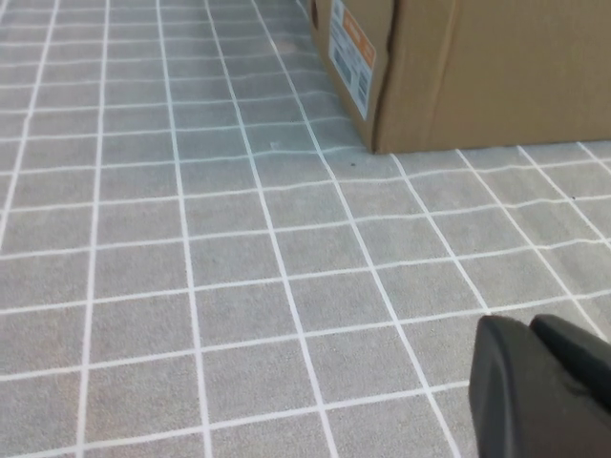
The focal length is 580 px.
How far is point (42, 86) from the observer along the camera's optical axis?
0.45 metres

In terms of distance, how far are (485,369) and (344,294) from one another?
7.90 inches

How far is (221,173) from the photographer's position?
0.38 metres

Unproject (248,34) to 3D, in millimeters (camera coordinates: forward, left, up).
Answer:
(547, 50, 195)

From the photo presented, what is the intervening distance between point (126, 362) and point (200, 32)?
377 mm

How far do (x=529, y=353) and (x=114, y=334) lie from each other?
219 mm

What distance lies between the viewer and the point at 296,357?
26.7 centimetres

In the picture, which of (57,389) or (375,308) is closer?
(57,389)

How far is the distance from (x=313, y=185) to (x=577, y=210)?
0.17m

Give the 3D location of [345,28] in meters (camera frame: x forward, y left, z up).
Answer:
(0.421, -0.031, 0.155)

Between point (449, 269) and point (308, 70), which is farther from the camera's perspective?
point (308, 70)

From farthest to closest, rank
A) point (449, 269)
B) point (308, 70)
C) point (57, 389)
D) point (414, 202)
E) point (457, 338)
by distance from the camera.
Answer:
point (308, 70)
point (414, 202)
point (449, 269)
point (457, 338)
point (57, 389)

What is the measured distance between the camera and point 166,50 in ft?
1.68

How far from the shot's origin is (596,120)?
413 millimetres

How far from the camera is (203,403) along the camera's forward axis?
0.809 feet

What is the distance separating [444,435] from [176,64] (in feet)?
1.24

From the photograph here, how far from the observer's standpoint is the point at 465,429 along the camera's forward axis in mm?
243

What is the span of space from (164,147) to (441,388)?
0.24m

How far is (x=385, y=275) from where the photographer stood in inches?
12.24

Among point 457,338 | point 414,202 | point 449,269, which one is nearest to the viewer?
point 457,338

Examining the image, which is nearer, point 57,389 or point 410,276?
point 57,389

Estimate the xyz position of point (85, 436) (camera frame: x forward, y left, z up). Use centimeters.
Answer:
(23.3, 8.6, -7.8)

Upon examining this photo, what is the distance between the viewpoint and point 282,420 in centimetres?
24.2
